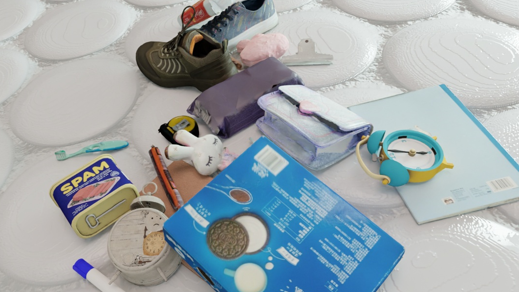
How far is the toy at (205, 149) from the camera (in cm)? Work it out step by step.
Edge pixels: (173, 134), (232, 162)
Real size ≈ 10.5 cm
Size in pixels = √((232 − 173)² + (162 − 134)²) = 65 px
Focal length ≈ 450 px
Depth = focal length × real size / size in pixels = 450 × 10.5 / 65 = 72.7 cm
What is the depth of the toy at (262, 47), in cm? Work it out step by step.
Edge pixels: (239, 55), (288, 41)
Real size ≈ 10.4 cm
Size in pixels = √((288 − 239)² + (55 − 41)²) = 51 px
Depth = focal length × real size / size in pixels = 450 × 10.4 / 51 = 91.8 cm
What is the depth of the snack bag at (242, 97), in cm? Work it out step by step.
Edge pixels: (203, 121), (293, 71)
Real size ≈ 18.6 cm
Size in pixels = √((293 − 203)² + (121 − 71)²) = 103 px
Depth = focal length × real size / size in pixels = 450 × 18.6 / 103 = 81.3 cm
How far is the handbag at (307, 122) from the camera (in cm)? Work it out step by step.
Edge pixels: (263, 95), (349, 155)
Real size ≈ 17.2 cm
Size in pixels = √((349 − 263)² + (155 − 95)²) = 105 px
Depth = focal length × real size / size in pixels = 450 × 17.2 / 105 = 73.7 cm
